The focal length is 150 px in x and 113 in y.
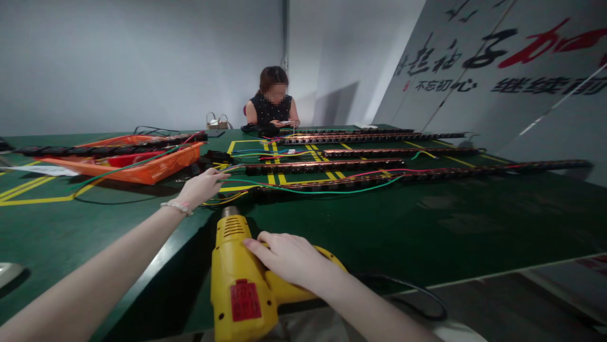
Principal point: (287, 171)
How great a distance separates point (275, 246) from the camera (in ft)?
0.737

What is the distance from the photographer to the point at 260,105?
46.93 inches

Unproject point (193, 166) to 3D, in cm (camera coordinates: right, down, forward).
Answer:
(-32.2, -2.1, 52.1)

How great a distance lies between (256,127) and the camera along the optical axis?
90.0 cm

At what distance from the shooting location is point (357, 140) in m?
0.851

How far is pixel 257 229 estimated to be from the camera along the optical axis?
0.335 meters

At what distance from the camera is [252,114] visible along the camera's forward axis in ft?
3.902

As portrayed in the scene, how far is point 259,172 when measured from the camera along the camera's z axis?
0.542 m

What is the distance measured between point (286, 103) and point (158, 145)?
3.171ft

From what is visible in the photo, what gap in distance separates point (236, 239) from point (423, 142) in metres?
1.139

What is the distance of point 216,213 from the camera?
0.375 metres

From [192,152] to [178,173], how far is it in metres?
0.123

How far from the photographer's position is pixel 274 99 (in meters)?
1.033

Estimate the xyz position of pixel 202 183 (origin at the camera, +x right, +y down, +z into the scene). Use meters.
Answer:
(-0.181, 0.035, 0.324)

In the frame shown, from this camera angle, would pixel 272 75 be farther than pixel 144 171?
Yes

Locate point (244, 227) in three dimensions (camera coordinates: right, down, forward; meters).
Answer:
(-0.078, 0.136, 0.275)

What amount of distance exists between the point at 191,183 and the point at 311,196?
292mm

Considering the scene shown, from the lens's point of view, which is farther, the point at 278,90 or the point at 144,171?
the point at 278,90

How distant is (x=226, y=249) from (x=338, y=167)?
47.4 cm

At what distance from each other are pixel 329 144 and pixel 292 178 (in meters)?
0.433
